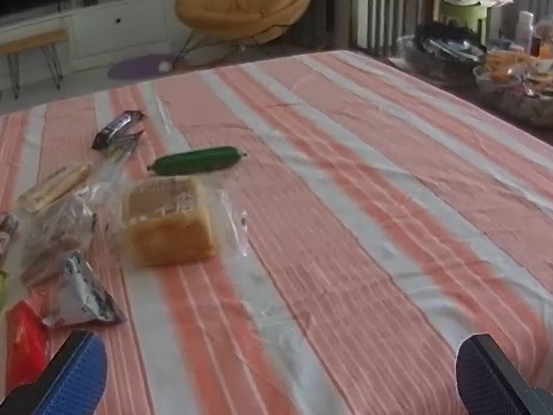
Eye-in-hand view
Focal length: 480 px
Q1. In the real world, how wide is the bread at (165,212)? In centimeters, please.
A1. 6.9

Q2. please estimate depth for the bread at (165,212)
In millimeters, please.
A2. 358

